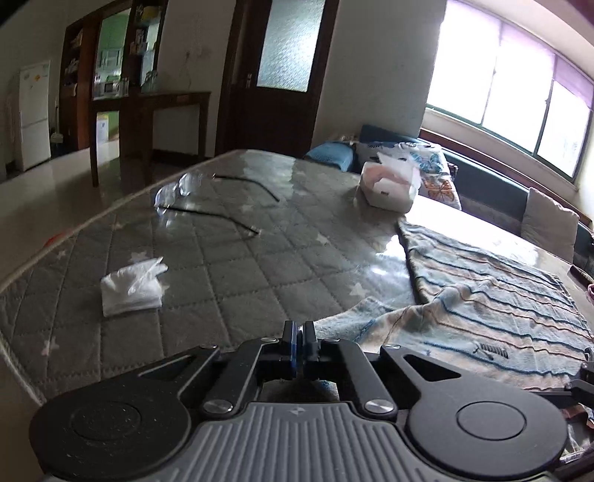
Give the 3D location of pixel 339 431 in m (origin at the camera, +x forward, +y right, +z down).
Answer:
(0.053, 0.009, 0.038)

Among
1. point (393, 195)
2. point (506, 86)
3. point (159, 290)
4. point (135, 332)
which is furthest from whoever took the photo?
point (506, 86)

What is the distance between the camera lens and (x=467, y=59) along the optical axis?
177.5 centimetres

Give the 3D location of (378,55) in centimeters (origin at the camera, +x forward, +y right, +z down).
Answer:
(153.1, 57.6, -148.7)

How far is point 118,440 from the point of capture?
0.135 feet

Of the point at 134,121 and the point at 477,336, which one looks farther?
the point at 134,121

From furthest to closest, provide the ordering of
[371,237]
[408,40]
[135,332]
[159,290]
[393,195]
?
[408,40] > [393,195] > [371,237] > [159,290] > [135,332]

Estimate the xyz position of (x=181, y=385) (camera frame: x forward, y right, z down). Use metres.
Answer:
(0.067, -0.033, 0.035)

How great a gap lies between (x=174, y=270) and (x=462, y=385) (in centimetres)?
26.3

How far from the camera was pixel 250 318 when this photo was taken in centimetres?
22.9

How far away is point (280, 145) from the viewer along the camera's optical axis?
224.9cm

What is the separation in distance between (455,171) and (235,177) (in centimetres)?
169.5

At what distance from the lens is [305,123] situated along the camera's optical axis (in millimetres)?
2084

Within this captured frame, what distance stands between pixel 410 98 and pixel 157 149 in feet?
8.001

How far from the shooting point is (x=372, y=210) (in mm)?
479

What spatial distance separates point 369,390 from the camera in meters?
0.066

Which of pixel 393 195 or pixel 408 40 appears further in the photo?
pixel 408 40

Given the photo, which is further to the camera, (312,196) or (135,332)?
(312,196)

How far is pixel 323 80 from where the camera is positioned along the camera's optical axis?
1751 mm

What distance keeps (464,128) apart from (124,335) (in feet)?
9.286

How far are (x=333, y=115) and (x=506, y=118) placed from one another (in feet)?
6.169

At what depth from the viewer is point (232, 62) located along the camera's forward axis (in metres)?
1.865

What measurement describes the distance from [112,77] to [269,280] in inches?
185.46
